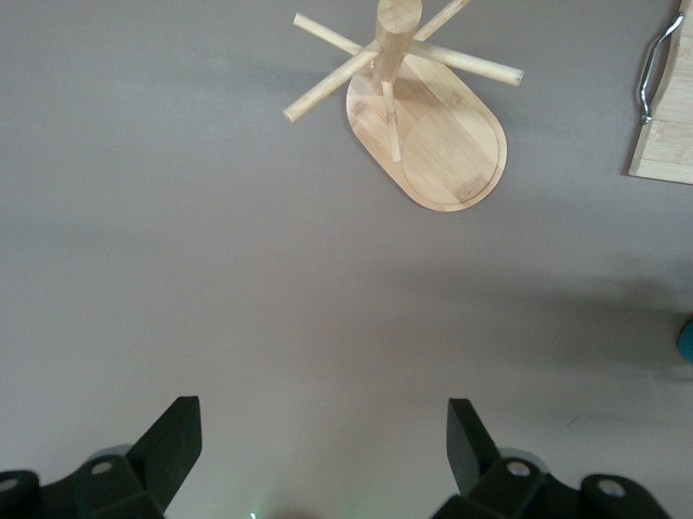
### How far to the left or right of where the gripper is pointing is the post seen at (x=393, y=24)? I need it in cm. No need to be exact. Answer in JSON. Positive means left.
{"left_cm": -3}

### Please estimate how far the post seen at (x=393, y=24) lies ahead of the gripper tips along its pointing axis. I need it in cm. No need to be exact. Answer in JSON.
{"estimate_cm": 8}

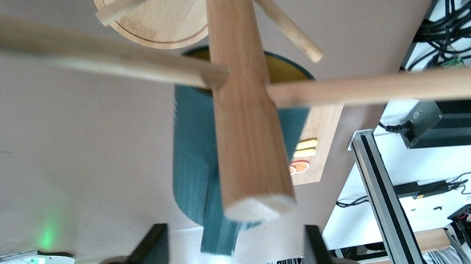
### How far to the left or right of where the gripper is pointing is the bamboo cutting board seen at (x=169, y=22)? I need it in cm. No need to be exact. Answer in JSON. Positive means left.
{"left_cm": 9}

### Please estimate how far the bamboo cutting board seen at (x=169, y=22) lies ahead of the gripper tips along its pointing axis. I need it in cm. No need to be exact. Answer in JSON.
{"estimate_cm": 21}

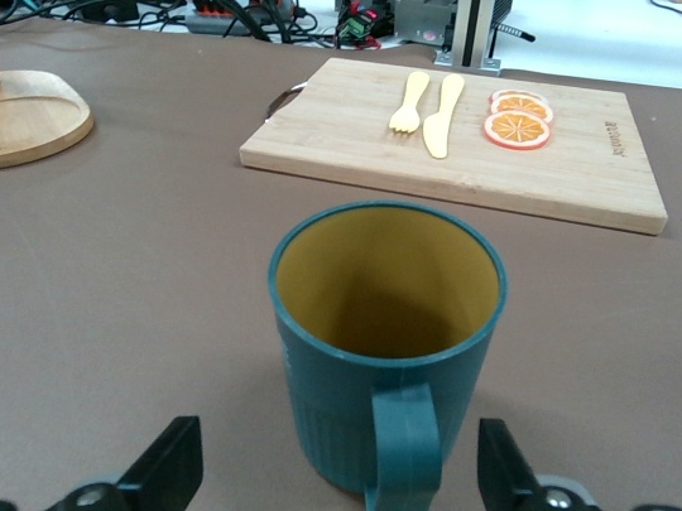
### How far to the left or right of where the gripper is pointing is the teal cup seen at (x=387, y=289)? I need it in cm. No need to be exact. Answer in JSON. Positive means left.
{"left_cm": -2}

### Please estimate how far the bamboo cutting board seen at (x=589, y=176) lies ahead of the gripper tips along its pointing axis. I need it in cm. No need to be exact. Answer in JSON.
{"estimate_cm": 23}

